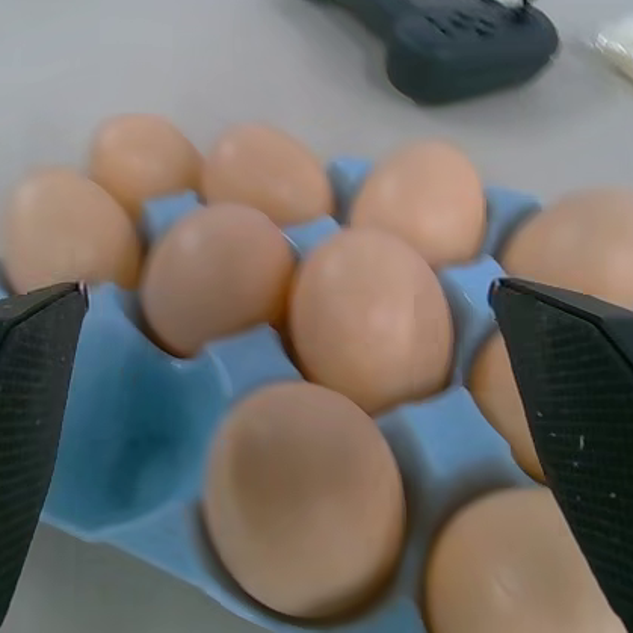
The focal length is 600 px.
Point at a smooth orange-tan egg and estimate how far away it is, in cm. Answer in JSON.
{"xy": [422, 195], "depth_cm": 18.1}
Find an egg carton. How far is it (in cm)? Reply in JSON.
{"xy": [145, 410], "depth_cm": 14.9}
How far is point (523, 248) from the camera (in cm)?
17.1
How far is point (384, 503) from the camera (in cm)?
11.0
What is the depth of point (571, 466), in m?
0.078
